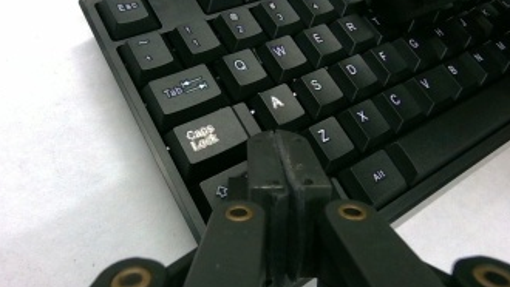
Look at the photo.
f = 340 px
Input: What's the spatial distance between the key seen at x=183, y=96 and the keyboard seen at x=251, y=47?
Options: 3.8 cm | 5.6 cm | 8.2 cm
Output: 3.8 cm
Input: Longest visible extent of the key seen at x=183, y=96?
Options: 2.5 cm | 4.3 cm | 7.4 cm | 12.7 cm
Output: 2.5 cm
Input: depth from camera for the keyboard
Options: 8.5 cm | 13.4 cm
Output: 13.4 cm
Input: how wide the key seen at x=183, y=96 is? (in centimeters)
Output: 1.6 cm
